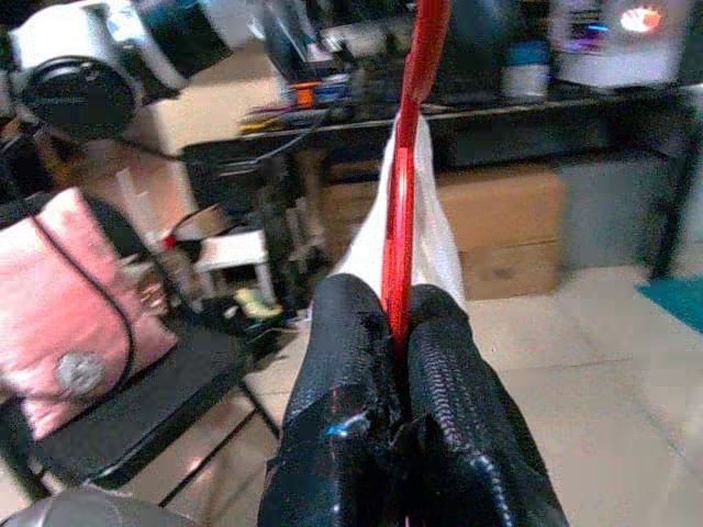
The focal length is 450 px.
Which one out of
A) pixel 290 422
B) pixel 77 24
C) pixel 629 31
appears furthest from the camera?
pixel 629 31

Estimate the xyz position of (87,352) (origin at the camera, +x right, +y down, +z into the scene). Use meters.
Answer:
(-0.477, 0.173, 0.810)

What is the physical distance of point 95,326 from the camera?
821mm

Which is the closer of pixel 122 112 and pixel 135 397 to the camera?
pixel 122 112

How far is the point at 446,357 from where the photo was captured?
6.7 centimetres

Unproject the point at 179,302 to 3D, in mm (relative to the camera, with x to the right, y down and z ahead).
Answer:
(-406, 106, 1069)

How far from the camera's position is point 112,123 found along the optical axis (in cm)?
31.6

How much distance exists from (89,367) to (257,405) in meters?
0.392

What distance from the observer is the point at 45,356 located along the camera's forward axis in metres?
0.777

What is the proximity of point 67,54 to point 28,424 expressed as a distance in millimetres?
797

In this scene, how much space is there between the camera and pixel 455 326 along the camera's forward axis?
76mm

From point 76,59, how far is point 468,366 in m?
0.321

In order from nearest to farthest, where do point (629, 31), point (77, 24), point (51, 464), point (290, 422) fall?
point (290, 422) < point (77, 24) < point (51, 464) < point (629, 31)

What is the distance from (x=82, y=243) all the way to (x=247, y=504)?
677 millimetres

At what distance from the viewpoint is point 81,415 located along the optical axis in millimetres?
819

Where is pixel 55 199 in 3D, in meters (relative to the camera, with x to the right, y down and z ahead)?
(-0.584, -0.120, 0.884)

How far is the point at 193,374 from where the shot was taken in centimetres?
87.2

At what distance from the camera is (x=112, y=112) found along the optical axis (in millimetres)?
311

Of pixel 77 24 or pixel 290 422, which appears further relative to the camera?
pixel 77 24

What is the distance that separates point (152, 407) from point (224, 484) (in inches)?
14.79

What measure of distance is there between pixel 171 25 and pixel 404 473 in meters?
0.318

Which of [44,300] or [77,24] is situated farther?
[44,300]

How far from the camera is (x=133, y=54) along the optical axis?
299 mm
